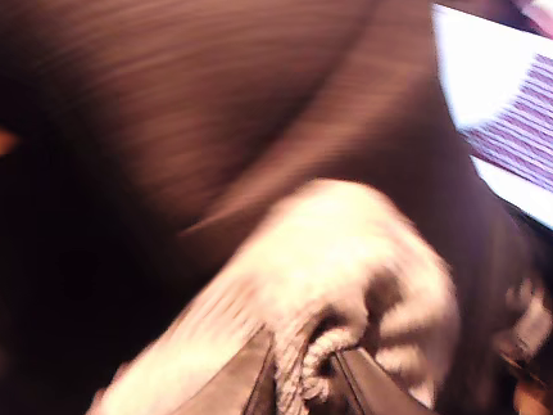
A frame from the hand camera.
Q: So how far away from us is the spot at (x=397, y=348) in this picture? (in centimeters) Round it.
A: Around 12 cm
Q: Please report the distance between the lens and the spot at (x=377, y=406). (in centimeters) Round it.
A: Around 9 cm
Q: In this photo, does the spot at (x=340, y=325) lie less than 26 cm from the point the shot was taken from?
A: Yes
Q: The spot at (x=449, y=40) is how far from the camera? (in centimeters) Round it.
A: Around 57 cm
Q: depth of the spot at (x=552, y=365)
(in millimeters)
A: Around 498 mm
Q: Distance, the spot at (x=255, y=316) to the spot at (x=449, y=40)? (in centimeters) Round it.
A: Around 52 cm
